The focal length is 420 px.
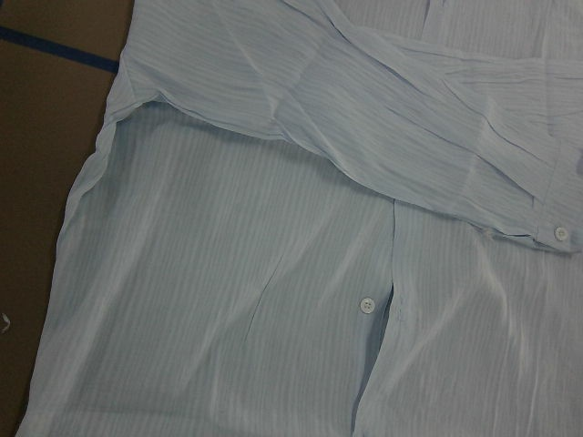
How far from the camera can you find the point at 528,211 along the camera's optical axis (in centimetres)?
39.1

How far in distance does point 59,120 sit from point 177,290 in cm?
15.4

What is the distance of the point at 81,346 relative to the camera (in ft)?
0.958

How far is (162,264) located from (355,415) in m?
0.189

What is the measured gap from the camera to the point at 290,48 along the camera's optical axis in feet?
1.184

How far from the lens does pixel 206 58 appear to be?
0.344 m

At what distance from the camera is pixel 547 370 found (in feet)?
1.230

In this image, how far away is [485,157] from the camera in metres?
0.388

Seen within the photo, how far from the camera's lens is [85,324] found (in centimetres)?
29.4

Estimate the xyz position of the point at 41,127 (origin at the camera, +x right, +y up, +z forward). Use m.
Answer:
(-0.185, 0.069, 0.311)

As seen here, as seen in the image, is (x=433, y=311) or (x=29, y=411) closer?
(x=29, y=411)

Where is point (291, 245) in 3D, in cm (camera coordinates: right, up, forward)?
(0.0, -2.0, 33.9)

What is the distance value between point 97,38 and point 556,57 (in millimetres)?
432

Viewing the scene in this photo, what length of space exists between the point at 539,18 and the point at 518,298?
28.3 cm

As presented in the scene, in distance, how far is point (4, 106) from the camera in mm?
308

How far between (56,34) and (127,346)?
0.795 ft

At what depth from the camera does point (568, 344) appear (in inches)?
15.09

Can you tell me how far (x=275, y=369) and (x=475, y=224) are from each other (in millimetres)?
215

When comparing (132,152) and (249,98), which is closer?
(132,152)

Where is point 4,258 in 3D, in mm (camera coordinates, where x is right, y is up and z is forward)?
(-201, -26, 295)
